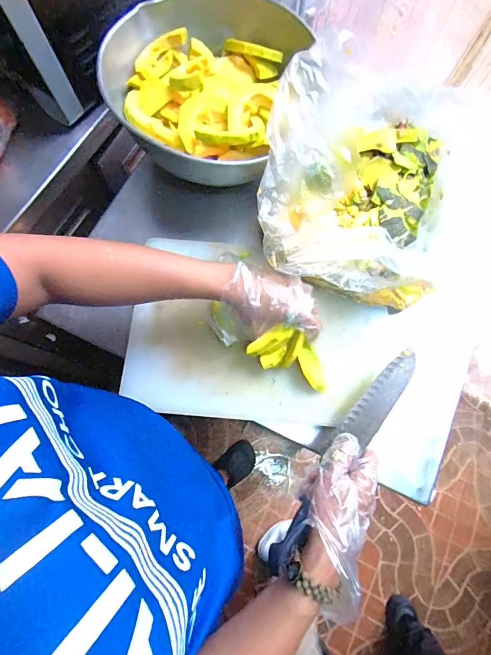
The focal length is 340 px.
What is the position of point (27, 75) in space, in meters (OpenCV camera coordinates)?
(-0.349, -0.402, 0.542)

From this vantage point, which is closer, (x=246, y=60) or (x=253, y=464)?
(x=246, y=60)

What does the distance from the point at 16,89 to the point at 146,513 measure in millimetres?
686

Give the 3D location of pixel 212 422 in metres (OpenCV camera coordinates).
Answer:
(-0.117, 0.335, 1.199)

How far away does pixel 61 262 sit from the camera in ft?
1.018

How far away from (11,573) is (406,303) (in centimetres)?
48.9

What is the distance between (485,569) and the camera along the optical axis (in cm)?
110.4

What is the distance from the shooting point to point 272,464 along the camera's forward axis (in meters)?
1.200

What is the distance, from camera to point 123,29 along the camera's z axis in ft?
1.656

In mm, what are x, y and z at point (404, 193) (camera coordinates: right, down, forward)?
(214, -180, 456)

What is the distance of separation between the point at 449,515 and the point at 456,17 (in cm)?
133.9

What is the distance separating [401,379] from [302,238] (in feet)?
0.679

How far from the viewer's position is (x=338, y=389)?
458 mm

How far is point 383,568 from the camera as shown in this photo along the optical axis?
1.108 meters

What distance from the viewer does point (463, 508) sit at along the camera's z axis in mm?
1167

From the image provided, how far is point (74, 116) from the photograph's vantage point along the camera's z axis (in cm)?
58.1

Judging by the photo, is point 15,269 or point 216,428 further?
point 216,428

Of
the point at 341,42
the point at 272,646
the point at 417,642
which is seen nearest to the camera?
the point at 272,646

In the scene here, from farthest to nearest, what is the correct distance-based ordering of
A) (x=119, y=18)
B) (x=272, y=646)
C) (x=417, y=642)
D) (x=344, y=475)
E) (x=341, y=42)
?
(x=417, y=642)
(x=119, y=18)
(x=341, y=42)
(x=344, y=475)
(x=272, y=646)

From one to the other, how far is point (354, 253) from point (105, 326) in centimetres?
37.5

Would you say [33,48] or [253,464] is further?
[253,464]

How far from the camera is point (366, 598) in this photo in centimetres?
108.1

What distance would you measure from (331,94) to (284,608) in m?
0.577
